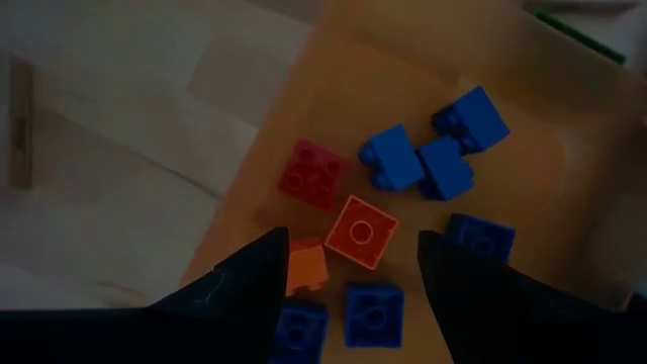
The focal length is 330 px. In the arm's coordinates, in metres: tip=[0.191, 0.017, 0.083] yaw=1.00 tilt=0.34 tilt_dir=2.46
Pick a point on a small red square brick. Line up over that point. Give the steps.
Small red square brick: pixel (361, 232)
Where the gripper would land: (339, 212)
Offset right in the image ≈ 0.012 m
Offset up in the image ≈ -0.011 m
Image right, in the arm's axes = (cos(yaw), sin(yaw)) = (cos(1.00), sin(1.00)) = (0.540, 0.841)
Image up, in the arm's axes = (-sin(yaw), cos(yaw)) = (-0.841, 0.540)
Move = offset right · image right + offset up · image up = 0.012 · (0.540, 0.841) + (-0.011) · (-0.841, 0.540) = (0.016, 0.004) m
Target = tip + move = (0.191, 0.017) + (0.016, 0.004) = (0.207, 0.021) m
Distance to move = √(0.016² + 0.004²) = 0.016 m
Already lined up (within 0.02 m)? 0.016 < 0.02, so yes
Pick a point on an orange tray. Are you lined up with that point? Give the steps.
Orange tray: pixel (566, 152)
Where the gripper would land: (339, 212)
Offset right in the image ≈ 0.153 m
Offset up in the image ≈ 0.036 m
Image right, in the arm's axes = (cos(yaw), sin(yaw)) = (cos(1.00), sin(1.00)) = (0.540, 0.841)
Image up, in the arm's axes = (-sin(yaw), cos(yaw)) = (-0.841, 0.540)
Move = offset right · image right + offset up · image up = 0.153 · (0.540, 0.841) + 0.036 · (-0.841, 0.540) = (0.052, 0.148) m
Target = tip + move = (0.191, 0.017) + (0.052, 0.148) = (0.243, 0.165) m
Distance to move = √(0.052² + 0.148²) = 0.157 m
Lined up (within 0.02 m)? 0.157 ≥ 0.02, so no
